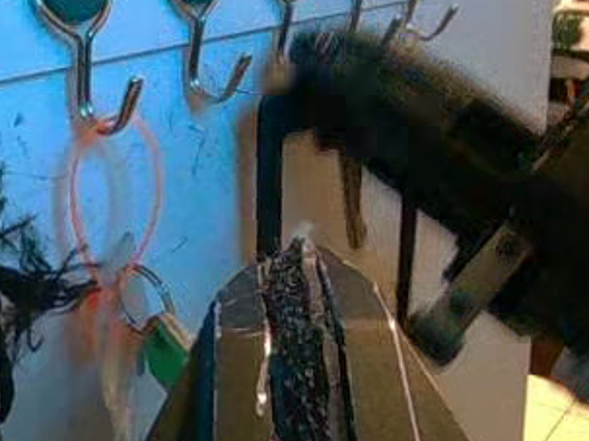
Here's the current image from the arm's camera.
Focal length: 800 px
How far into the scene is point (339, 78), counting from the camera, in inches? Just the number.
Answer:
8.5
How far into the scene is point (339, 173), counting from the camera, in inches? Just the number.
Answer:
10.5
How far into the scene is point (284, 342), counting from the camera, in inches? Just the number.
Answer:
3.4
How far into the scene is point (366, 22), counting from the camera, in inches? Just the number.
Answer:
10.9
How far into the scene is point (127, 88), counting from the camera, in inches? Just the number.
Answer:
7.3
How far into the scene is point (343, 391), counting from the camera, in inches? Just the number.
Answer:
3.2
